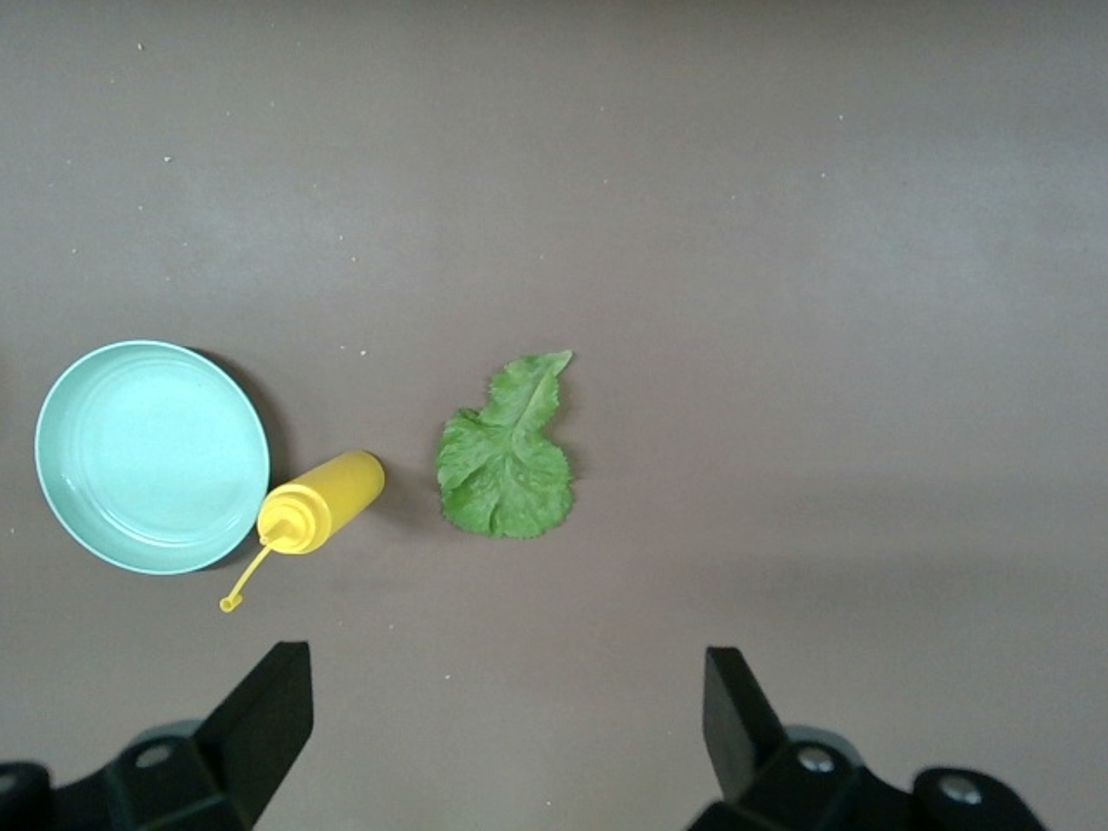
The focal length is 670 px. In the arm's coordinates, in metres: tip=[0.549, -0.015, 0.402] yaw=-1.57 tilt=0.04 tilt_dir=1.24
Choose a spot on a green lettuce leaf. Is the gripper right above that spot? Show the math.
Green lettuce leaf: at (506, 476)
Where the gripper would land: (560, 440)
Error right in the image ≈ -0.045 m
Error up in the image ≈ -0.028 m
Image right, in the arm's axes = (cos(yaw), sin(yaw)) = (cos(-1.57), sin(-1.57)) = (0.001, -1.000)
Image up, in the arm's axes = (-sin(yaw), cos(yaw)) = (1.000, 0.001)
Move = error right × image right + error up × image up = -0.045 × (0.001, -1.000) + (-0.028) × (1.000, 0.001) = (-0.028, 0.045) m
Target = tip + move = (0.549, -0.015) + (-0.028, 0.045) = (0.521, 0.030) m
Distance to move = √((-0.028)² + 0.045²) = 0.053 m
Lined up (within 0.02 m)? 0.053 ≥ 0.02, so no
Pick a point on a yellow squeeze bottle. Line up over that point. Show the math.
Yellow squeeze bottle: at (305, 511)
Where the gripper would land: (560, 440)
Error right in the image ≈ -0.159 m
Error up in the image ≈ -0.024 m
Image right, in the arm's axes = (cos(yaw), sin(yaw)) = (cos(-1.57), sin(-1.57)) = (0.001, -1.000)
Image up, in the arm's axes = (-sin(yaw), cos(yaw)) = (1.000, 0.001)
Move = error right × image right + error up × image up = -0.159 × (0.001, -1.000) + (-0.024) × (1.000, 0.001) = (-0.024, 0.159) m
Target = tip + move = (0.549, -0.015) + (-0.024, 0.159) = (0.525, 0.144) m
Distance to move = √((-0.024)² + 0.159²) = 0.161 m
Lined up already (within 0.02 m)? 0.161 ≥ 0.02, so no
